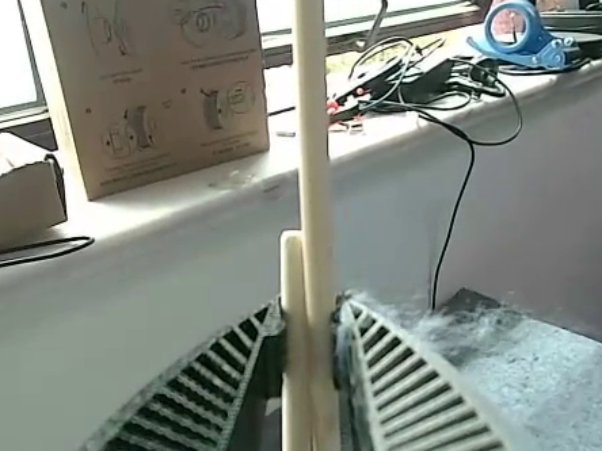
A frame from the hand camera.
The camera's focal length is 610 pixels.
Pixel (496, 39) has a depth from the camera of 34.7 inches.
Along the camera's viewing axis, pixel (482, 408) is 3.7 inches out.
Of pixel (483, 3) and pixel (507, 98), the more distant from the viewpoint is pixel (483, 3).
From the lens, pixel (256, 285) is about 23.0 inches away.
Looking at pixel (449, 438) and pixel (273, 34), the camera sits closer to pixel (449, 438).
